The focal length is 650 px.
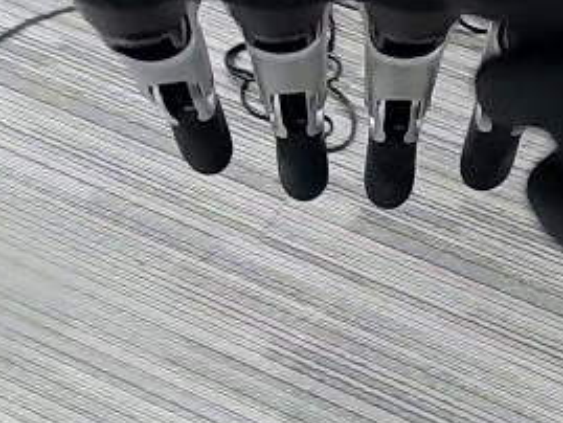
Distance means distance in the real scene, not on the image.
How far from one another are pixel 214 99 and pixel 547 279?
1.716 ft

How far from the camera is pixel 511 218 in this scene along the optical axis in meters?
0.639

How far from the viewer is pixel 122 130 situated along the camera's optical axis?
0.732 m

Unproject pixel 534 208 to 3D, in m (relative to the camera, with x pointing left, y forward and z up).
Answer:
(-0.031, 0.078, 0.000)

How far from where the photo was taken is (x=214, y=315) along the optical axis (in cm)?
62.0

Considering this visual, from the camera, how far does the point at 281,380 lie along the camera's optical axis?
582 mm

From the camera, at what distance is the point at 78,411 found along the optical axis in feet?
1.930

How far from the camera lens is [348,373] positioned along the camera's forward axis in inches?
22.76

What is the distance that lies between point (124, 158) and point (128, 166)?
12 mm

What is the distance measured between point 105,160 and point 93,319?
17.5cm

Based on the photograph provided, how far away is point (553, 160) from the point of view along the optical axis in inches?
2.90

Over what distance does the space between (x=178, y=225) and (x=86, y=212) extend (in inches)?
3.72

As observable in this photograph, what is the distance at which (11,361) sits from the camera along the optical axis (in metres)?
0.619

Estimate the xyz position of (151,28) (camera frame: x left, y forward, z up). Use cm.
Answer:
(2.1, 11.7, 3.0)

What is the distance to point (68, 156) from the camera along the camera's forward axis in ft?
2.379

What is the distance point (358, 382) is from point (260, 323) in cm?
10.7

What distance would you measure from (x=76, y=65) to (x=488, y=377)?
1.819 ft

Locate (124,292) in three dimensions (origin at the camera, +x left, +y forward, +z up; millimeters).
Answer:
(147, 641, -79)
